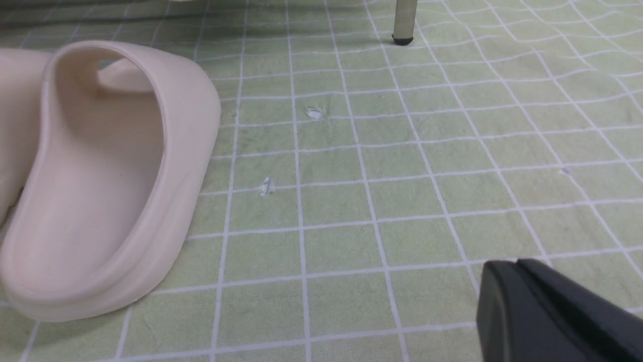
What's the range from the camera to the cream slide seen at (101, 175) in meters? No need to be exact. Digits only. 0.32
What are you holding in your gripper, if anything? nothing visible
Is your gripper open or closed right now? I can't tell, because only a dark part at the edge of the view is visible.
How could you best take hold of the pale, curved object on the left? by its raised, rounded rim
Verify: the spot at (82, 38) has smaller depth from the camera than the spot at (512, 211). no
